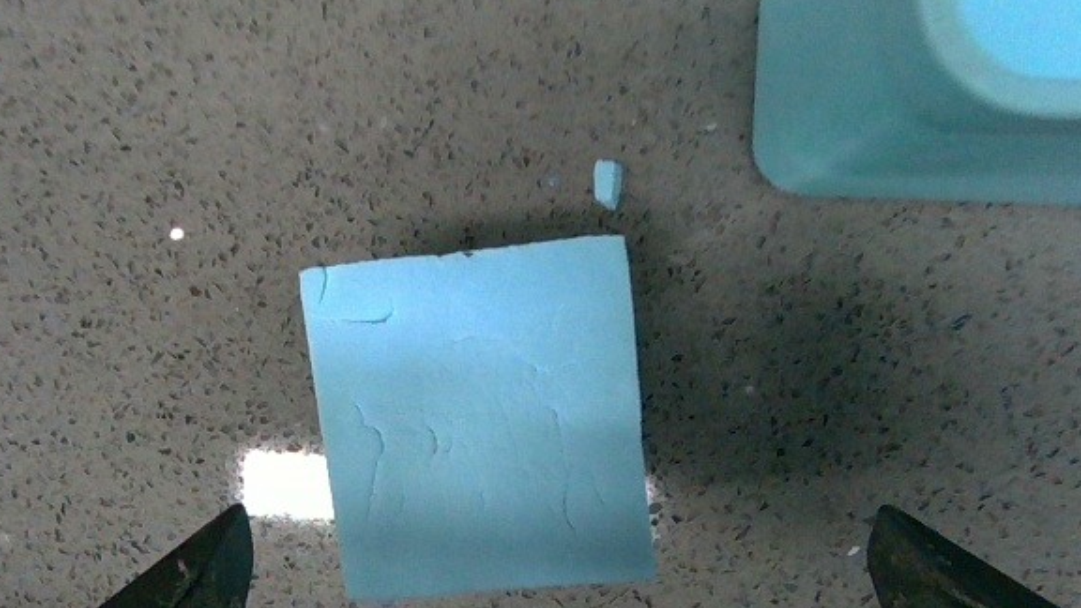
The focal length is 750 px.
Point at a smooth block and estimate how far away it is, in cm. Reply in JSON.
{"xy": [477, 372], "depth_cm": 13.0}
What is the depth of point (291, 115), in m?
0.18
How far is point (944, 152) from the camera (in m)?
0.11
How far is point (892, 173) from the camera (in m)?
0.14
